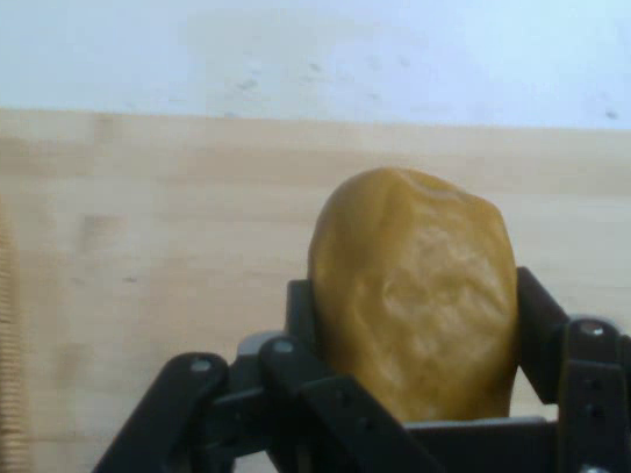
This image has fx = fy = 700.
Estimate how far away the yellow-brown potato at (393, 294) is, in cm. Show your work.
Real size ≈ 4.5 cm
Edges: (315, 297), (516, 291)
Apparent size = √((516 − 315)² + (297 − 291)²) = 201 px
Depth = focal length × real size / apparent size = 700 × 4.5 / 201 = 15.7 cm
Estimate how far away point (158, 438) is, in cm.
10.8
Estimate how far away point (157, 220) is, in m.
0.396
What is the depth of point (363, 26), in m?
0.484
